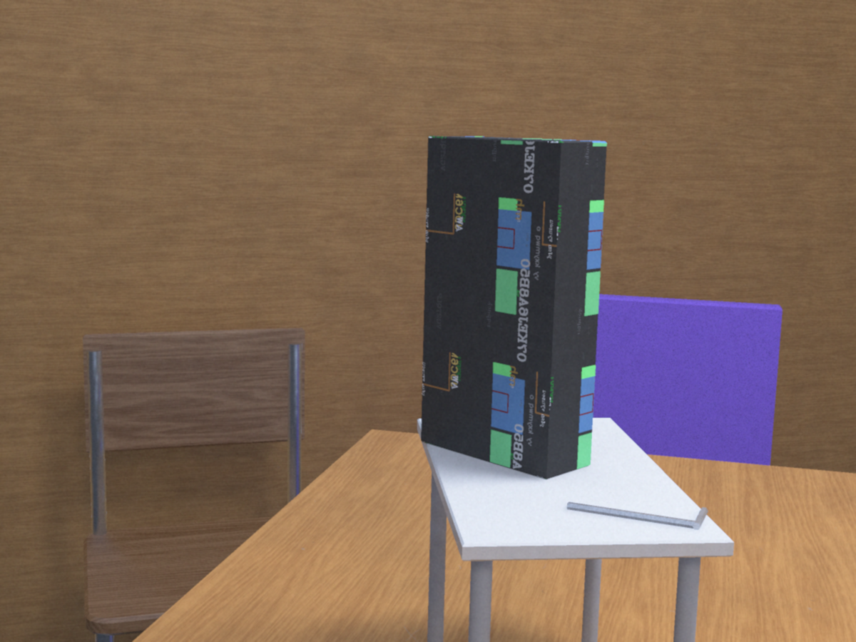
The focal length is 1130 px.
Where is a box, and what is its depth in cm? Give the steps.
Location: (512, 299)
Opposite edges: (505, 466), (517, 138)
Apparent size = sqrt((517 - 505)**2 + (466 - 138)**2) = 328 px
Actual size ~ 17.2 cm
Depth = focal length * actual size / apparent size = 1130 * 17.2 / 328 = 59.3 cm
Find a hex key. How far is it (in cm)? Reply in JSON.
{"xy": [640, 515], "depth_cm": 52.3}
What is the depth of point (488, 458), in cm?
60.7
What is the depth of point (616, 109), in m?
2.624
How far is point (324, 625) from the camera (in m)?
0.737
